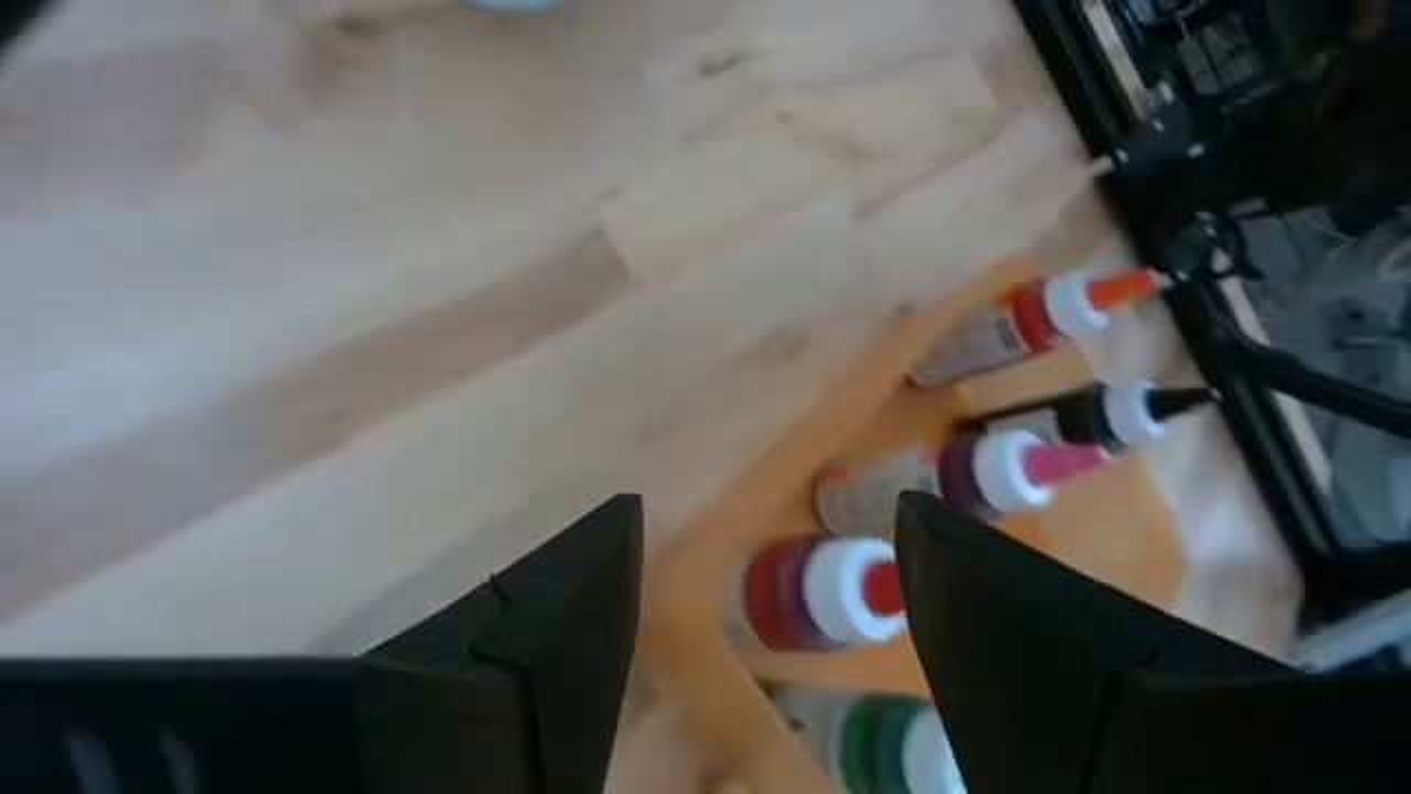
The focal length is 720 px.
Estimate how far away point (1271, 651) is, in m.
0.564
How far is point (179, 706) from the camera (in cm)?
3.4
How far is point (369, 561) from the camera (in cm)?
21.3
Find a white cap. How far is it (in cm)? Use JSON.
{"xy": [845, 554], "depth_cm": 19.3}
